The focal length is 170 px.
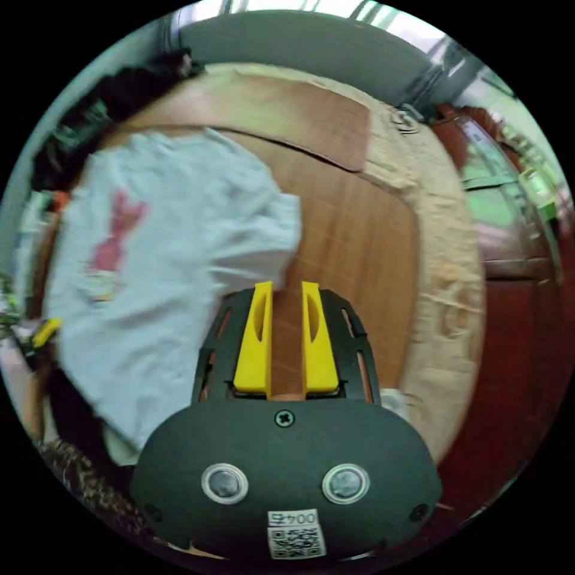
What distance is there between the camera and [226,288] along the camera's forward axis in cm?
27.0

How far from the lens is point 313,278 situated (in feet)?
0.964

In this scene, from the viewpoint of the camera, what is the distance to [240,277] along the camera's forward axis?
10.65 inches

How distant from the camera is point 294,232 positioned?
303 mm
